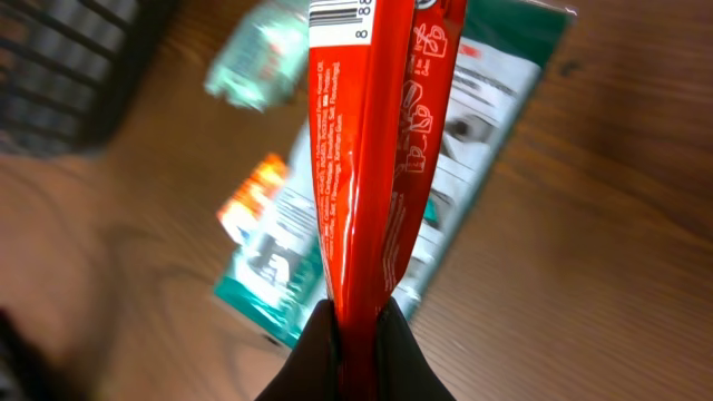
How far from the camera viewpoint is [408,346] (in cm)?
6.8

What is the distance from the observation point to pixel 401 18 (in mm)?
69

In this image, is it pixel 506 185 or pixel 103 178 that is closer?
pixel 506 185

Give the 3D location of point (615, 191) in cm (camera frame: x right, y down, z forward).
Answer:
(15.8, -0.5, 21.5)

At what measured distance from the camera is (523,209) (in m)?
0.23

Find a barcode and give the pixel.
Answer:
[339, 13]

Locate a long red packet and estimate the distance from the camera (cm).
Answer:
[368, 145], 7.0 cm

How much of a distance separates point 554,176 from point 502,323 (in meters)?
0.10

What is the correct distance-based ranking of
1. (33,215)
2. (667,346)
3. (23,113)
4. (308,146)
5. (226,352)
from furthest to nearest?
(33,215) > (23,113) > (226,352) > (308,146) > (667,346)

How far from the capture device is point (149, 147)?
40.4 cm

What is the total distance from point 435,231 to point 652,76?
0.16m

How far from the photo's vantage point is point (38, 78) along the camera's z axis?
1.134 feet

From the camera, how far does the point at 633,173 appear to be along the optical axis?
0.21 m

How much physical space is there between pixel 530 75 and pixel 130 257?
0.41 m

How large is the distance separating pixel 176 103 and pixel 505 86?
339 millimetres

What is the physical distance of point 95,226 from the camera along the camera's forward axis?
417 millimetres

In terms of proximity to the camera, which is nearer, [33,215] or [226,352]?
[226,352]

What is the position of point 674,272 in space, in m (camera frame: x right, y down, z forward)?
(0.176, 0.040, 0.196)

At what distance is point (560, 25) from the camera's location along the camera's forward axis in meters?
0.25
